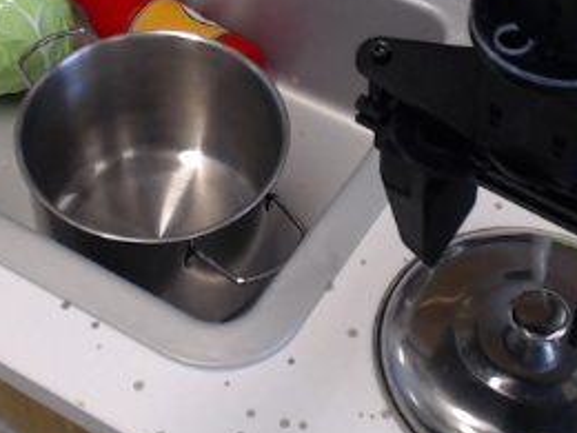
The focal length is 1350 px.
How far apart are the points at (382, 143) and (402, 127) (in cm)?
0.6
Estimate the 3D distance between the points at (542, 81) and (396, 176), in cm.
8.1
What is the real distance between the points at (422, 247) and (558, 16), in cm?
12.0
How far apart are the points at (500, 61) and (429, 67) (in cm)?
5.7
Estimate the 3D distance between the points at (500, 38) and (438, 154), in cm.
6.7
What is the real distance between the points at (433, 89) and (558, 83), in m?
0.060
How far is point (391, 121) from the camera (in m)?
0.344
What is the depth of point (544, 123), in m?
0.300
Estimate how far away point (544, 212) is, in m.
0.337
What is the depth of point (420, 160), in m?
0.340
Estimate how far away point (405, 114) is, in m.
0.342
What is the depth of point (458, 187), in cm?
37.5
